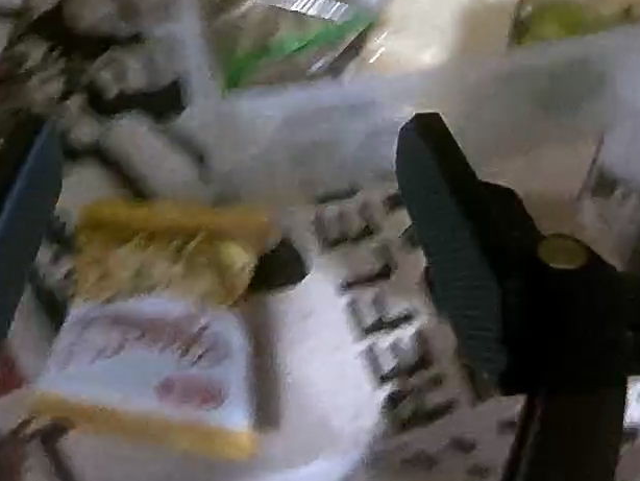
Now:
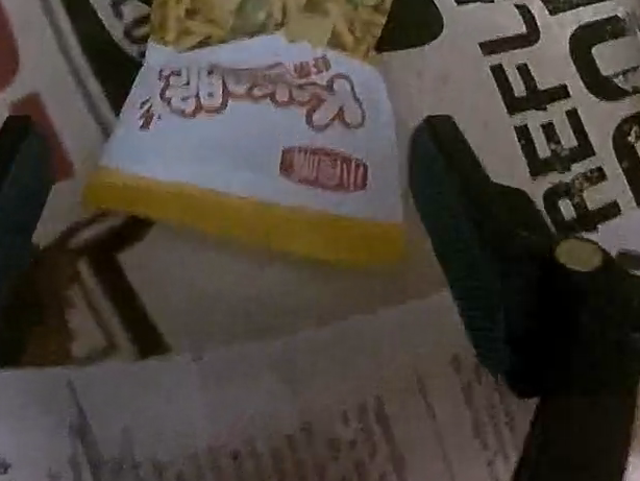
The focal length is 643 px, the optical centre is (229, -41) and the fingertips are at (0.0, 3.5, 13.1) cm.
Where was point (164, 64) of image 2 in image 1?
[82, 315]
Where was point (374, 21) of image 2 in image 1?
[241, 278]
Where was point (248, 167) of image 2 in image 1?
[140, 390]
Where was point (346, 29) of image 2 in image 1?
[219, 286]
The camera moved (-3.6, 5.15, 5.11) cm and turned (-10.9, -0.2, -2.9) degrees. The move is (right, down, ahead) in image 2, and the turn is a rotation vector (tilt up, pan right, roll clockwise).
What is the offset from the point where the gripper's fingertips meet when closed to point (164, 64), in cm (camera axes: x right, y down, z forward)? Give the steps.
Match in image 1: (82, 315)
Lens distortion: too large to triangulate
Depth by eye ≈ 14.2 cm
Right of the camera = (x − centre x) × depth / focal length = (164 − 229) × 14.2 / 643 = -1.4 cm
Down from the camera = (y − centre y) × depth / focal length = (64 − (-41)) × 14.2 / 643 = 2.3 cm
From the fingertips = (right, down, depth) − fingertips = (-1.4, 2.3, 14.2) − (0.0, 3.5, 13.1) = (-1.4, -1.2, 1.1) cm
If I closed now, would that point be between the fingertips? maybe
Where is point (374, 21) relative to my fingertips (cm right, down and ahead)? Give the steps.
Match in image 1: (241, 278)
Lens distortion: significant, but it mostly cancels in the depth
With the camera's turn undone = (241, 278) rotated by (10.9, 0.2, 2.9) degrees = (230, 137)
Parallax in x = 230 − 374 = -144 px
Pixels from centre = 230 − 229 = 1 px
Depth = (focal length × move right − pixels from centre × move ahead) / parallax = (643 × (-3.6) − 1 × 5.11) / (-144) = (-2314.8 − 5.11) / (-144) = -2319.91 / (-144) = 16.1 cm
Right of the camera = (x − centre x) × depth / focal length = (374 − 229) × 16.1 / 643 = 3.6 cm
Down from the camera = (y − centre y) × depth / focal length = (21 − (-41)) × 16.1 / 643 = 1.6 cm
From the fingertips = (right, down, depth) − fingertips = (3.6, 1.6, 16.1) − (0.0, 3.5, 13.1) = (3.6, -1.9, 3.0) cm
If I closed now, would that point be between the fingertips? no
